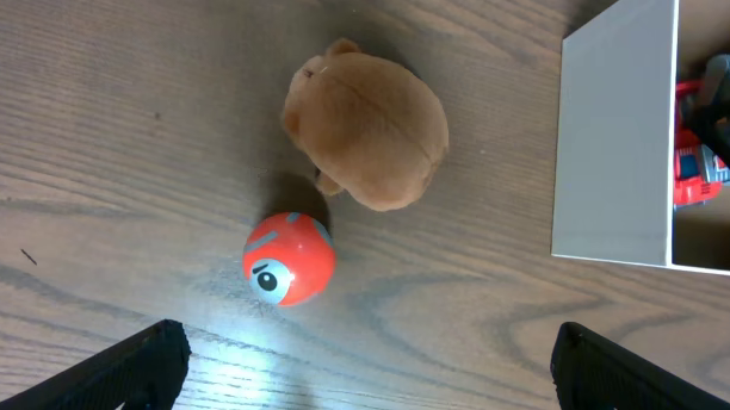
Q1. Estimate, in the real 3D scene, the distance from point (698, 360) to point (79, 256). In cm, please. Reply in plain English.
A1. Straight-line distance, point (698, 360) to point (79, 256): 50 cm.

Q2. Is distance camera to point (625, 106) smaller than 10 cm?
A2. No

Q3. Point (282, 356) and point (698, 360): how much farther off is the second one? In cm, please. Reply in plain English.
A3. The range offset of point (698, 360) beyond point (282, 356) is 6 cm.

Q4. does point (450, 32) sit closer to the lens than point (79, 256) does
A4. No

Q5. Range to point (449, 176)? In cm, please. Reply in plain English.
A5. In this image, the depth of point (449, 176) is roughly 31 cm.

Q6. Depth of point (530, 104) from the viewer? In cm, please. Reply in plain English.
A6. The z-distance from the camera to point (530, 104) is 32 cm.

Q7. Straight-line distance, point (625, 106) to point (450, 32)? In cm, please. Reply in plain English.
A7. From point (625, 106) to point (450, 32) it is 14 cm.

